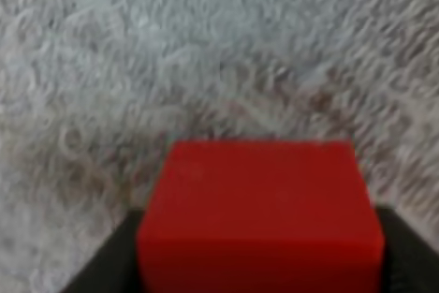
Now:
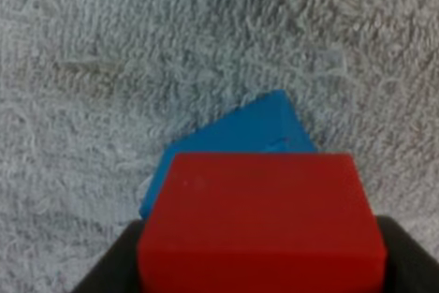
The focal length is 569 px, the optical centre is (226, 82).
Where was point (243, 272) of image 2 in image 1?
moved
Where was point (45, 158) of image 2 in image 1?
[403, 179]
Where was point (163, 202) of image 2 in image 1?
on the gripper
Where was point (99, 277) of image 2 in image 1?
on the gripper
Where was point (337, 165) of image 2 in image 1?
on the gripper
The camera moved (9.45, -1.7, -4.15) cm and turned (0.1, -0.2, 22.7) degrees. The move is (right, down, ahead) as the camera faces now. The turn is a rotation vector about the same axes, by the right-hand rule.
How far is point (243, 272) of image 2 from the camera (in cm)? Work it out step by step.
In image 1: it moved, so can't triangulate
Depth by eye ≈ 8.3 cm
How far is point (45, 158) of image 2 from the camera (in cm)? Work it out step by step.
In image 1: (403, 179)
Lens distortion: small
Corrected for the turn = (403, 179) rotated by (-0.1, 0.2, -22.7) degrees = (429, 104)
Shift in x = 429 − 45 = 384 px
Pixels from centre = 429 − 226 = 203 px
Depth = (focal length × move right − pixels from centre × move ahead) ÷ shift = (569 × 9.45 − 203 × (-4.15)) ÷ 384 = (5377.05 − (-842.45)) ÷ 384 = 6219.5 ÷ 384 = 16.2 cm
